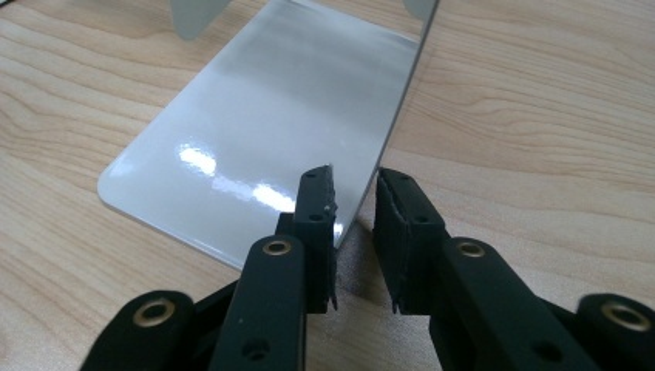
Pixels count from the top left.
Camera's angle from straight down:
31°
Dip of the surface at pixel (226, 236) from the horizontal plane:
0°
